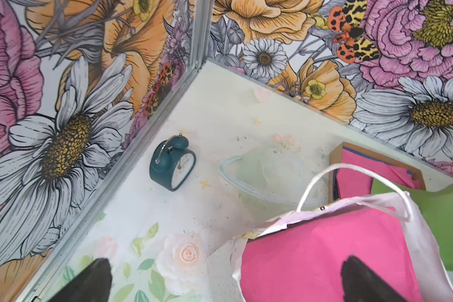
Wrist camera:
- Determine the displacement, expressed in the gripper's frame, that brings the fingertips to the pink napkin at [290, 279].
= 6.7 cm right, 15.3 cm down, 10.0 cm forward
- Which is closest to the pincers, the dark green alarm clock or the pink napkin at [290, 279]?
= pink napkin
